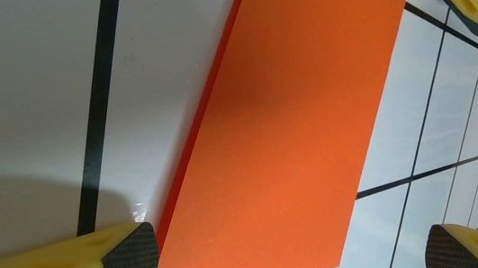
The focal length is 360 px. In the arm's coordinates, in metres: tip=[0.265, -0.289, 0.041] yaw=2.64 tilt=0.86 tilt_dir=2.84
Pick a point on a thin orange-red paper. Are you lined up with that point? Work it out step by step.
Thin orange-red paper: at (268, 180)
Going straight down, the gripper lands at: (219, 198)
Offset right in the picture ≈ 0.022 m
Offset up in the picture ≈ -0.002 m
Picture right, in the arm's axes = (cos(yaw), sin(yaw)) = (cos(2.64), sin(2.64)) = (-0.877, 0.481)
Picture up, in the arm's axes = (-sin(yaw), cos(yaw)) = (-0.481, -0.877)
Move = offset right × picture right + offset up × picture up = 0.022 × (-0.877, 0.481) + (-0.002) × (-0.481, -0.877) = (-0.018, 0.012) m
Target = tip + move = (0.265, -0.289) + (-0.018, 0.012) = (0.247, -0.277) m
Length of the move = √((-0.018)² + 0.012²) = 0.022 m
Lined up (within 0.02 m)? 0.022 ≥ 0.02, so no
